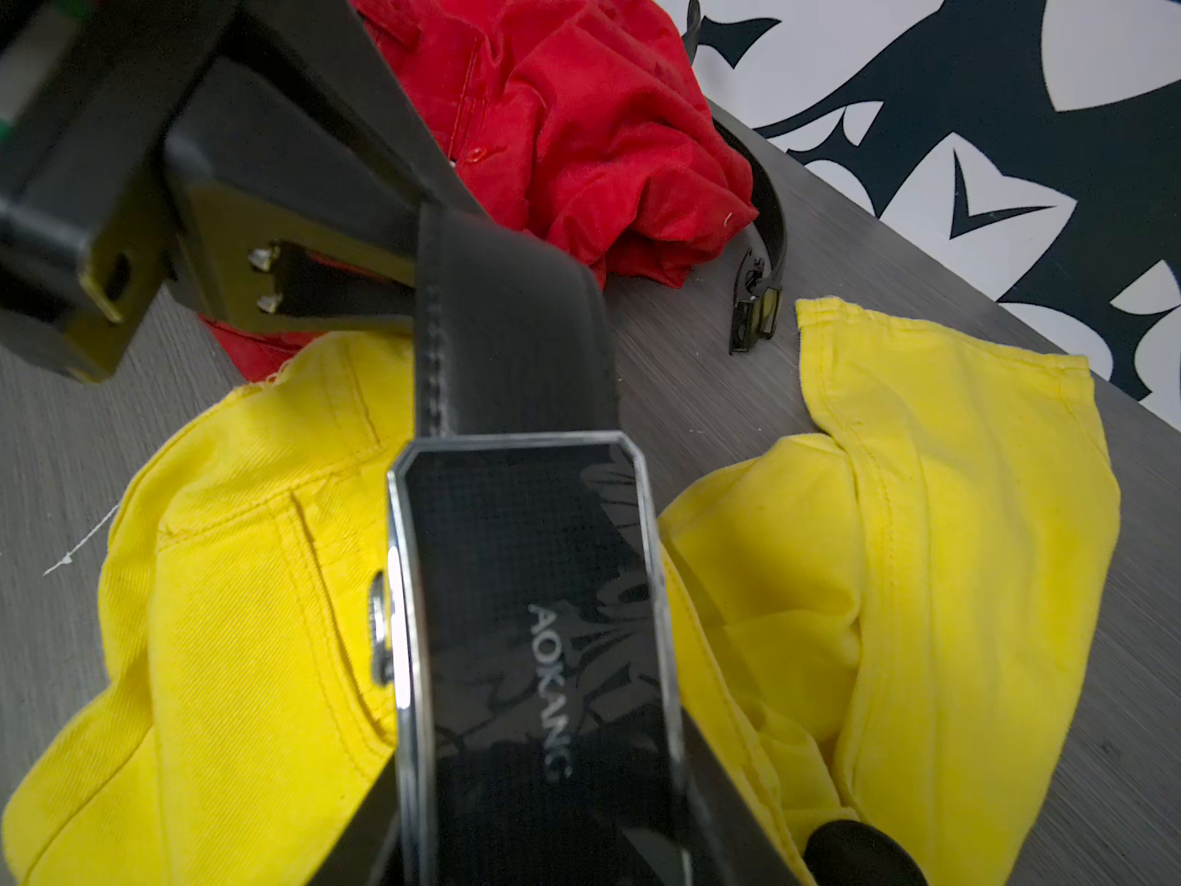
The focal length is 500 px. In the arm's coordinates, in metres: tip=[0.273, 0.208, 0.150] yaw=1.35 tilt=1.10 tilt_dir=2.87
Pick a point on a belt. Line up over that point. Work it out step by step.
Belt: pixel (511, 345)
Spot straight below the gripper: (532, 788)
Offset right in the picture ≈ -0.013 m
Offset up in the picture ≈ 0.044 m
Picture right, in the arm's axes = (cos(yaw), sin(yaw)) = (cos(1.35), sin(1.35)) = (0.219, 0.976)
Picture up, in the arm's axes = (-sin(yaw), cos(yaw)) = (-0.976, 0.219)
Move = offset right × picture right + offset up × picture up = -0.013 × (0.219, 0.976) + 0.044 × (-0.976, 0.219) = (-0.046, -0.003) m
Goal = tip + move = (0.273, 0.208) + (-0.046, -0.003) = (0.227, 0.205) m
Length of the move = √((-0.046)² + (-0.003)²) = 0.046 m
Lined up already (within 0.02 m)? 0.046 ≥ 0.02, so no
